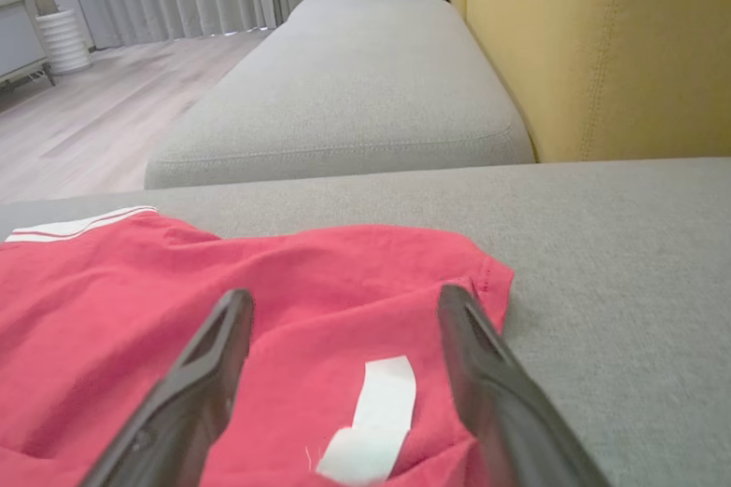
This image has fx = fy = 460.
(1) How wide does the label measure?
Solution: My estimate is 2.4 cm.
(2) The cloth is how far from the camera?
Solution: That's 28.4 cm.
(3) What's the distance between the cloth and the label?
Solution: Roughly 18.3 cm in a straight line.
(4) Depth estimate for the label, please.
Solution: Maybe 19.3 cm.
